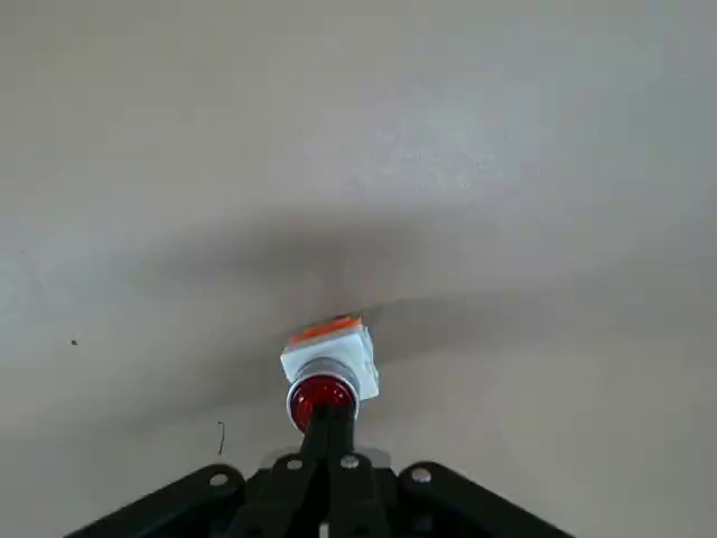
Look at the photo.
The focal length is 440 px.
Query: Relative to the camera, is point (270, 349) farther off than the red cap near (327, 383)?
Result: Yes.
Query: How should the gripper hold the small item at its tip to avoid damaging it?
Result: Gently but securely, without squeezing hard
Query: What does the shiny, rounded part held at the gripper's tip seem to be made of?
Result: Red translucent plastic
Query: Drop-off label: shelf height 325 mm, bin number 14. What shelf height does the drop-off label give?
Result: 325 mm
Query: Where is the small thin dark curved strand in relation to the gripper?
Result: It is on the pale surface, just above the gripper's left arm.
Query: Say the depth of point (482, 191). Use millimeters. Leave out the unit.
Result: 218
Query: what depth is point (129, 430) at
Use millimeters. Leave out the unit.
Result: 245
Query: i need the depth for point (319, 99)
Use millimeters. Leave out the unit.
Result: 214
